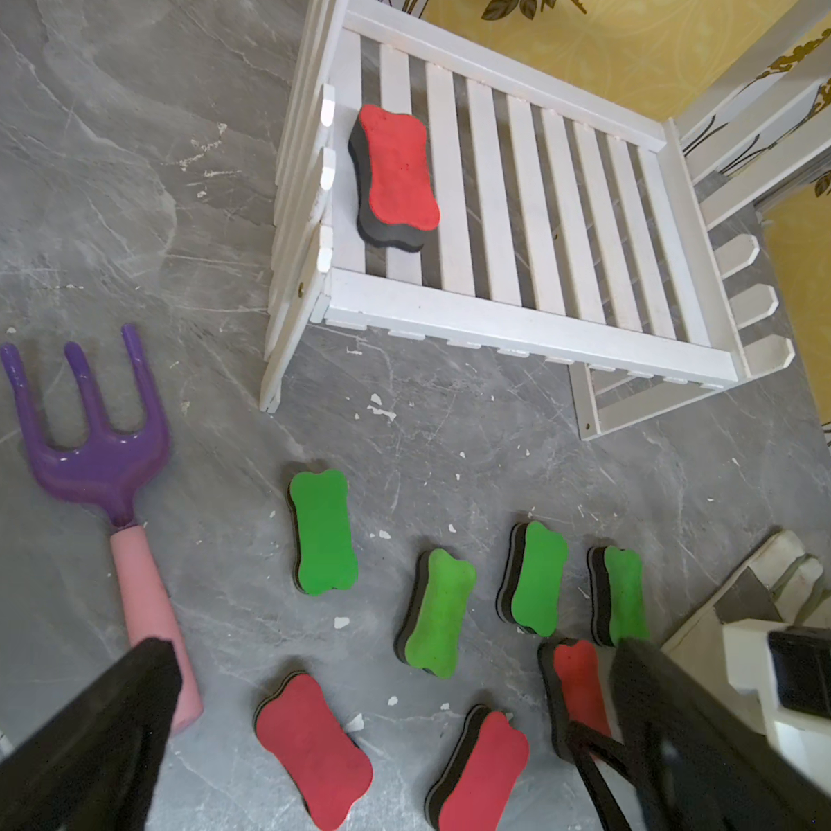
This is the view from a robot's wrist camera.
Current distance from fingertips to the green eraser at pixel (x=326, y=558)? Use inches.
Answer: ~8.1 inches.
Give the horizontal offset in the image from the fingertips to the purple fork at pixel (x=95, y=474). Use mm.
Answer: Left: 169 millimetres.
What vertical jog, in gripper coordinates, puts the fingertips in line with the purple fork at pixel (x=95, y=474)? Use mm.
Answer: Down: 68 millimetres.
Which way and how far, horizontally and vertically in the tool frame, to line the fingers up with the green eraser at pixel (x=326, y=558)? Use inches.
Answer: Left: 1.5 inches, down: 5.0 inches.
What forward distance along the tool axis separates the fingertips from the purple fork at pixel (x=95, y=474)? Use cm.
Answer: ~16.0 centimetres.
